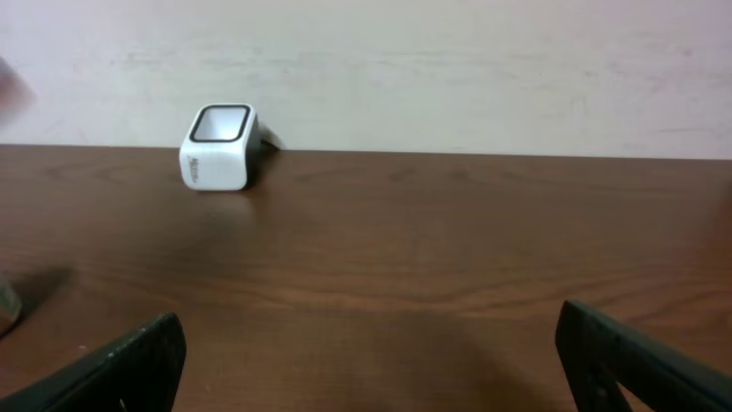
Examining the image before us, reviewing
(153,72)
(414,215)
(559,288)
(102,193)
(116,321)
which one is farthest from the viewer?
(153,72)

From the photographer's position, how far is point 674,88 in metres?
0.529

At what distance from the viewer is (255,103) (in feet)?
1.928

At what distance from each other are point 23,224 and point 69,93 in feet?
0.921

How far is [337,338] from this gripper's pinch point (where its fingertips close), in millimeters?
211

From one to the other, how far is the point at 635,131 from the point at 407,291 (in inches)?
18.91

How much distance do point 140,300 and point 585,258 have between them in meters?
0.428

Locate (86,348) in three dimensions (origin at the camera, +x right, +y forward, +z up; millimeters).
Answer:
(-216, 287, -112)

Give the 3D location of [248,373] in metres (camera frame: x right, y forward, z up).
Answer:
(-0.082, 0.266, -0.122)

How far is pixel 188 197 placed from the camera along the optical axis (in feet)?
1.605

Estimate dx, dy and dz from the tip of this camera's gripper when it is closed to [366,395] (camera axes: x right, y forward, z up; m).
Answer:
(0.003, 0.156, -0.095)

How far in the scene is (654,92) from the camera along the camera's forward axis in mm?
533

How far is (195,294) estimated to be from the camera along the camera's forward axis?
1.099 ft

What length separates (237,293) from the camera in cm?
33.5

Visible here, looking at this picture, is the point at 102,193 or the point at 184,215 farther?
the point at 102,193

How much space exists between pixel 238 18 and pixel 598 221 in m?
0.545

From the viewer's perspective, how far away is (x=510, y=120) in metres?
0.570

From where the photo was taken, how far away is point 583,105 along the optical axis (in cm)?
55.1

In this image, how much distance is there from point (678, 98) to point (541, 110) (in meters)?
0.192

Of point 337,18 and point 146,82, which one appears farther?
point 146,82

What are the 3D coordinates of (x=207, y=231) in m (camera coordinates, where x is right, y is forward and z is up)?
(-0.176, 0.421, -0.031)

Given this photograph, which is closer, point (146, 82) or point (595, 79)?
point (595, 79)

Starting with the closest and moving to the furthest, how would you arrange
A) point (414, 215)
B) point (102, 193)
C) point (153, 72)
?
1. point (414, 215)
2. point (102, 193)
3. point (153, 72)

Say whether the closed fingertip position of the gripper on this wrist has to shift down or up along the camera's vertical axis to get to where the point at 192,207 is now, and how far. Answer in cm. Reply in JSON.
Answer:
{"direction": "up", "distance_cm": 3.1}

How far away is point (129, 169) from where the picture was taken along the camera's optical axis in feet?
1.850

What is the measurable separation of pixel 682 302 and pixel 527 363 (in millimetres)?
167

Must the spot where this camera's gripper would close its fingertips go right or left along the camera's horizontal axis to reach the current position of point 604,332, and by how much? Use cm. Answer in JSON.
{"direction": "right", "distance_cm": 5.1}
